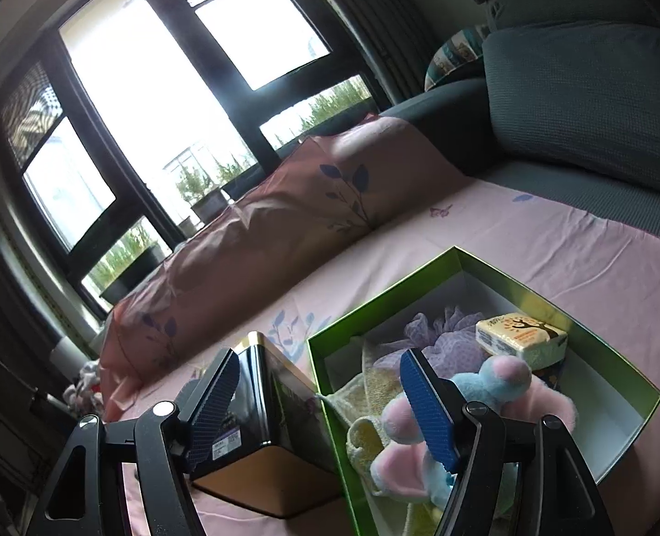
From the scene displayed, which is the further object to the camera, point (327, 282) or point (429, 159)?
point (429, 159)

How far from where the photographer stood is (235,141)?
1.20 meters

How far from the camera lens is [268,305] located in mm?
594

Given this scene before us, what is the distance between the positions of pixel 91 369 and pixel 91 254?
773 mm

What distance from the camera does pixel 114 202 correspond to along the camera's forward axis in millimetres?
1027

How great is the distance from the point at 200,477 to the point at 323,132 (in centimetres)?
139.9

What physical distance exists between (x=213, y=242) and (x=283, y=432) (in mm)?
552

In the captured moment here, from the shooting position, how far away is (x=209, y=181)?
49.11 inches

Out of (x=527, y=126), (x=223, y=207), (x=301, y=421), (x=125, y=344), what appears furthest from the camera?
(x=223, y=207)

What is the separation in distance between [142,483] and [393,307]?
295 millimetres

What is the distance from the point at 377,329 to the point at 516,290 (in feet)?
0.53

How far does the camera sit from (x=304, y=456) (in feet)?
0.55

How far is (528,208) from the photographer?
397 millimetres

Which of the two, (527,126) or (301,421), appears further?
(527,126)

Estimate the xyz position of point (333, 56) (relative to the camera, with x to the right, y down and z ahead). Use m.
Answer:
(0.029, -1.028, 1.094)

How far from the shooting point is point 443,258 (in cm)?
30.1

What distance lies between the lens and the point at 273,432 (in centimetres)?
16.3

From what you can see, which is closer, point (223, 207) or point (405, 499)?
point (405, 499)

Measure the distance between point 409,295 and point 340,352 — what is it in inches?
3.97

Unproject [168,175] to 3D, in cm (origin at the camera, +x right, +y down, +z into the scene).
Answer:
(-76.9, -45.0, 115.2)

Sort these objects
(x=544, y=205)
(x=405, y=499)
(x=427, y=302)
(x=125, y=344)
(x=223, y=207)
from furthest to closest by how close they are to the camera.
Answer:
(x=223, y=207)
(x=125, y=344)
(x=544, y=205)
(x=427, y=302)
(x=405, y=499)

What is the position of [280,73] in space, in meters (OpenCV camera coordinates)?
(-0.222, -0.911, 1.080)

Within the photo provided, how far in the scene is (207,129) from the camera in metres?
1.13
